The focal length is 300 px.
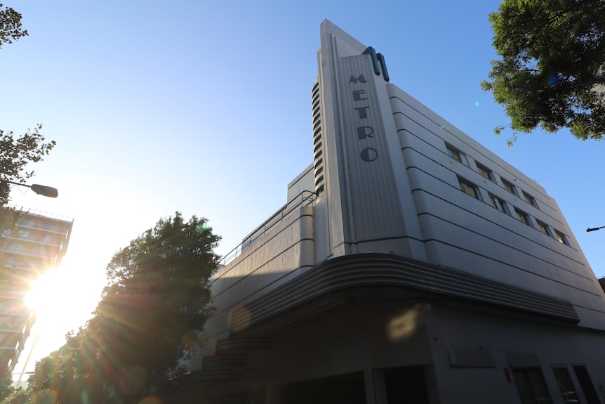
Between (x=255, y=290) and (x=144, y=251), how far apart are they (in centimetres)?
517

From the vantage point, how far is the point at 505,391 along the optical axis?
7.80 metres

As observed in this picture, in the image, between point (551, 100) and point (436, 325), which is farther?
point (551, 100)

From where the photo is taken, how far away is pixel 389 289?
270 inches

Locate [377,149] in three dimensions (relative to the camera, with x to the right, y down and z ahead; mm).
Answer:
(2734, -1907, 10695)

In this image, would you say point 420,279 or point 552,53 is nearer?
point 420,279

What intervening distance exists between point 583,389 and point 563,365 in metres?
1.45

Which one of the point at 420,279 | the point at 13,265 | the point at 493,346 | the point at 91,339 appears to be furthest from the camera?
the point at 13,265

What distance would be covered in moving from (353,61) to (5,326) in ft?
238

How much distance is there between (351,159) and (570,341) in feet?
38.9

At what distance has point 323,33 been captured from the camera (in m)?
14.2

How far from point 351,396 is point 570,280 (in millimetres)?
14991

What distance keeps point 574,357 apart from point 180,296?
623 inches

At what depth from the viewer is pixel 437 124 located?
1472 centimetres

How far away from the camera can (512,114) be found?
10.2 meters

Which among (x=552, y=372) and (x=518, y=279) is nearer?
(x=552, y=372)

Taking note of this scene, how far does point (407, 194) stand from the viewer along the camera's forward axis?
10.1 m

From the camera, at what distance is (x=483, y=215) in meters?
12.8

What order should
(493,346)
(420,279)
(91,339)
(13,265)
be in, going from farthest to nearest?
1. (13,265)
2. (91,339)
3. (493,346)
4. (420,279)

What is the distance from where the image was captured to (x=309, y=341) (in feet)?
32.0

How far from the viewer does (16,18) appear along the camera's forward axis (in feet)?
24.2

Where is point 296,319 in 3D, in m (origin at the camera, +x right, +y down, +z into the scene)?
(-0.17, 3.40, 8.56)

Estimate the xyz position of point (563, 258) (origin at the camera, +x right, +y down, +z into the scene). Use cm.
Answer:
(1496, 325, 1689)
